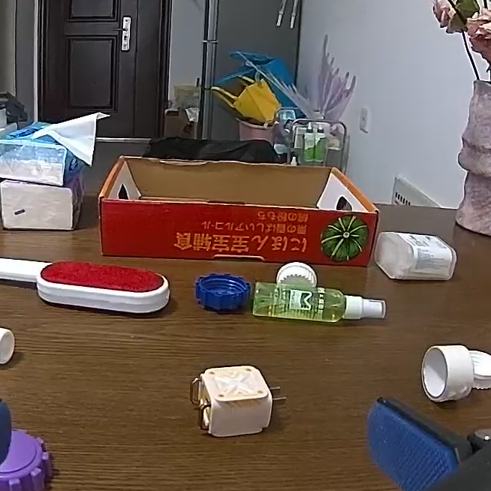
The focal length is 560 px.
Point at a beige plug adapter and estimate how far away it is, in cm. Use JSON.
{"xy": [235, 400], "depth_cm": 36.3}
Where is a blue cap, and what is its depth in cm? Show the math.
Pixel: (221, 291)
Edge pixels: (194, 293), (250, 293)
Size in the image = 250 - 194 = 56 px
True size ≈ 5.4 cm
Depth = focal length * true size / size in the image = 560 * 5.4 / 56 = 54.0 cm
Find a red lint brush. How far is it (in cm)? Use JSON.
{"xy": [81, 282], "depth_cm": 52.6}
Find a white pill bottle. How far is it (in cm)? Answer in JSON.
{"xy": [413, 256], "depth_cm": 60.9}
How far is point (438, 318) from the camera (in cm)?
54.6
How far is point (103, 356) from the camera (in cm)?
46.0
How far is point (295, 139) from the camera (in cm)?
224.3
